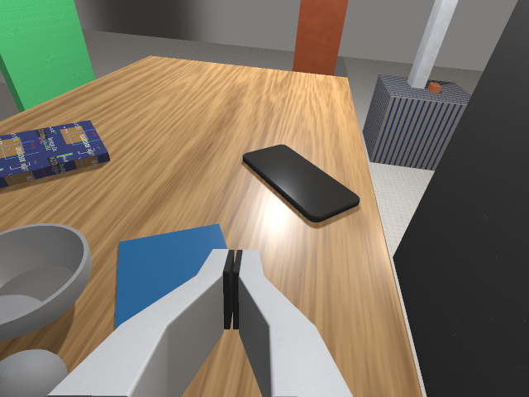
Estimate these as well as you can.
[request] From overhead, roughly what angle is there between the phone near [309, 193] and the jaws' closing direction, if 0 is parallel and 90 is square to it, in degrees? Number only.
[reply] 57
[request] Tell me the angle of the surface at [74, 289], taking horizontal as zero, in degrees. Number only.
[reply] 83
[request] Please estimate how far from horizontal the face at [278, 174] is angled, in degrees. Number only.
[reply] 0
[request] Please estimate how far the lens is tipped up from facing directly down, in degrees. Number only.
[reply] 53
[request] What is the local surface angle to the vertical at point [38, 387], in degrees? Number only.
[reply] 41
